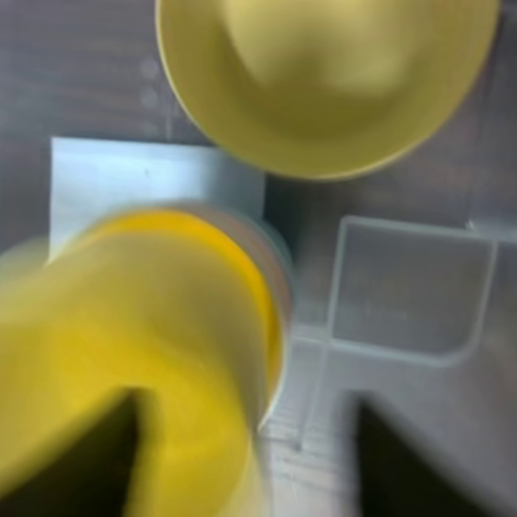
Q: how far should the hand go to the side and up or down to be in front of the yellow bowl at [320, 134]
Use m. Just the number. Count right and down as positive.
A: +0.03, -0.03
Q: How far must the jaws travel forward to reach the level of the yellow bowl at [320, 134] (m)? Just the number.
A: 0.14
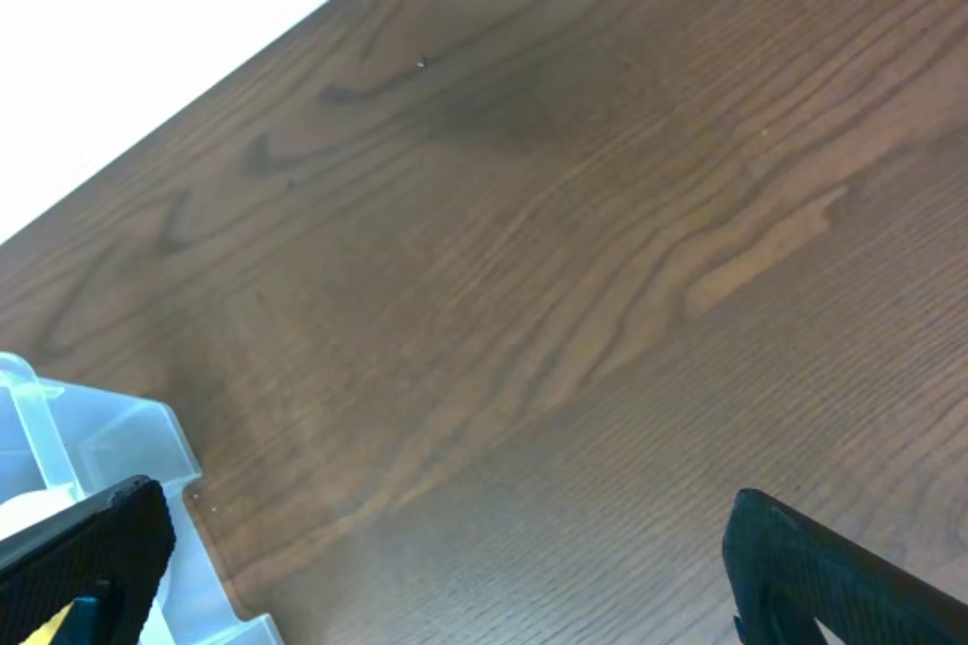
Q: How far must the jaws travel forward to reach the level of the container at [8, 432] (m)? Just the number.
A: 0.22
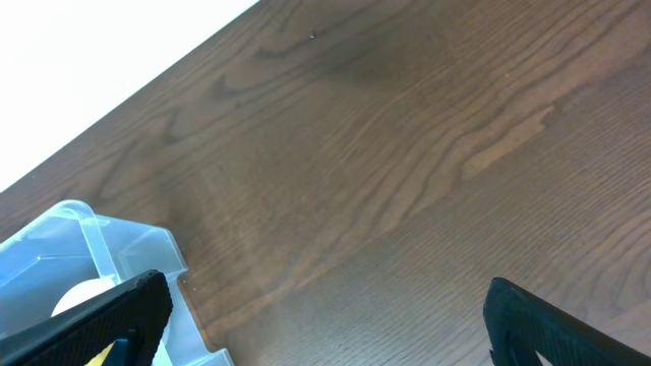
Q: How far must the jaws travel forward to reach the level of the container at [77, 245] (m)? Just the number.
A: 0.22
